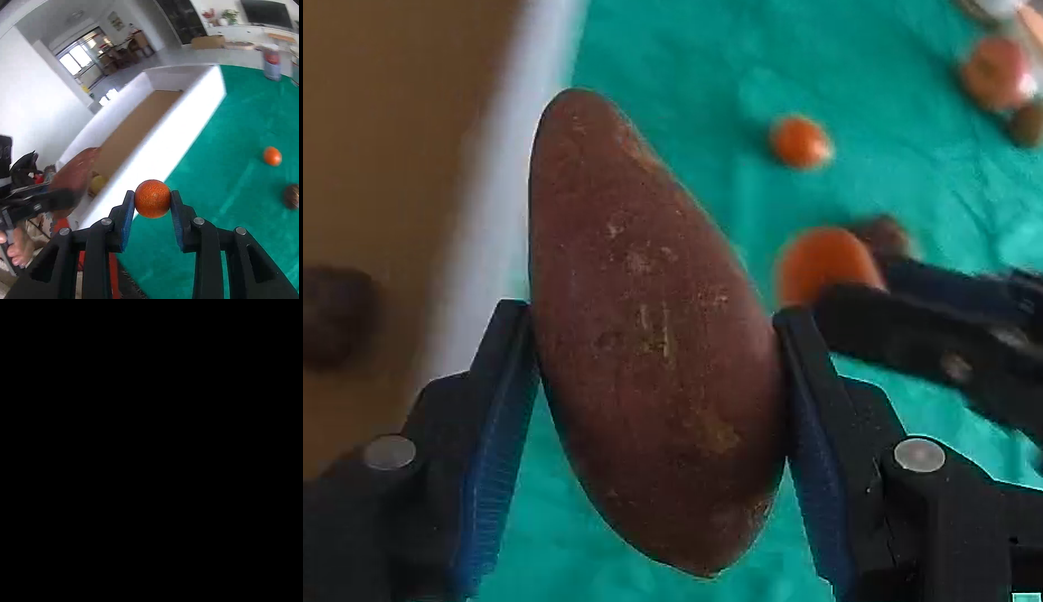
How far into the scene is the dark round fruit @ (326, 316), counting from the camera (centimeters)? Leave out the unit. 23.4
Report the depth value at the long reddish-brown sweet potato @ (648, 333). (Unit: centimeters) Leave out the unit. 10.3
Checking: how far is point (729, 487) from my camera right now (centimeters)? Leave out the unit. 10.0
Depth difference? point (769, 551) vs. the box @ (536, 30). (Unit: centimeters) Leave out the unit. 8.3
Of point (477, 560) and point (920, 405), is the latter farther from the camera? Yes
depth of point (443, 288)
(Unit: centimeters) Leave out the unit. 27.8
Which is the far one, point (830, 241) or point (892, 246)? point (892, 246)
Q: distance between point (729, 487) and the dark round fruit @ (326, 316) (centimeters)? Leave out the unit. 19.2
